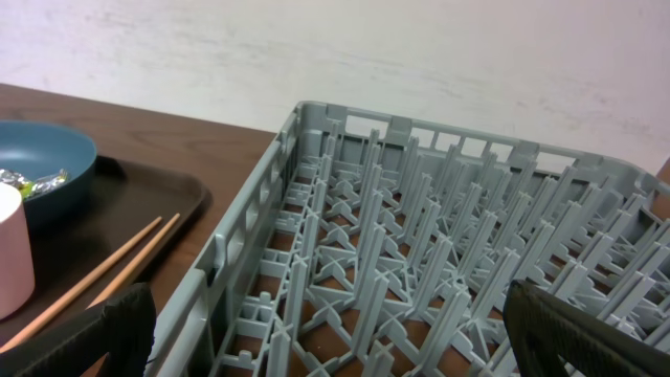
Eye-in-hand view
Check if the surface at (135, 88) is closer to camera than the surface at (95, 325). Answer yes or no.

no

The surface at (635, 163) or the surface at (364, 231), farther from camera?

the surface at (635, 163)

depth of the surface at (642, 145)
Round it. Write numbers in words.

fifty-six centimetres

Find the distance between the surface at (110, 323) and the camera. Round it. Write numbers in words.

seven centimetres

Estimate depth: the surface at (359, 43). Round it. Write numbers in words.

fifty-three centimetres

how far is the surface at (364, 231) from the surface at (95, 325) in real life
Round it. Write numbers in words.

twenty-eight centimetres

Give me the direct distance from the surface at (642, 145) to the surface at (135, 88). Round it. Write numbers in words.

eighty-eight centimetres

